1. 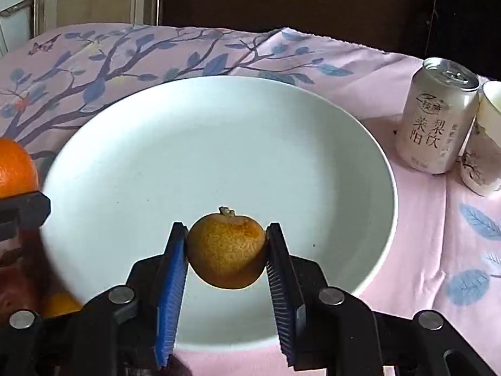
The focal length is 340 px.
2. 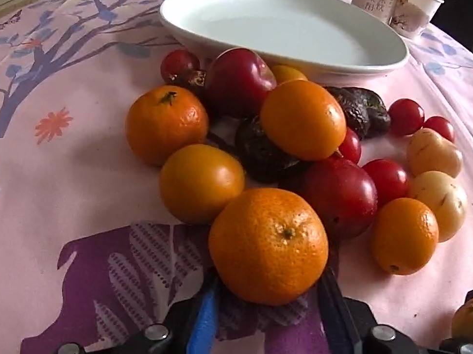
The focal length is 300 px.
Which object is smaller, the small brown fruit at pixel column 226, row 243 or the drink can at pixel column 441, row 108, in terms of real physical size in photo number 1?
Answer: small brown fruit
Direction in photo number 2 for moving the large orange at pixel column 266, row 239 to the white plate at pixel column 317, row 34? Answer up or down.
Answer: up
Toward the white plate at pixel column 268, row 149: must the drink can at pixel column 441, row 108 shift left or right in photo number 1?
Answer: left
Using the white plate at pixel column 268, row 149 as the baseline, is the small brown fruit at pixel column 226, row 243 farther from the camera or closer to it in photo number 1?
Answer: closer
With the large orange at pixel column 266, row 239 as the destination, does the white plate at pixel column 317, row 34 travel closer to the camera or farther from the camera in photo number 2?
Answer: closer
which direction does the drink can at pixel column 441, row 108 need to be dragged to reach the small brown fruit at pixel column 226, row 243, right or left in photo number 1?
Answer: left
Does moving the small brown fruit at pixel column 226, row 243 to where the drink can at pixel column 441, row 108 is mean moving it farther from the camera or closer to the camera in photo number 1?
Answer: farther
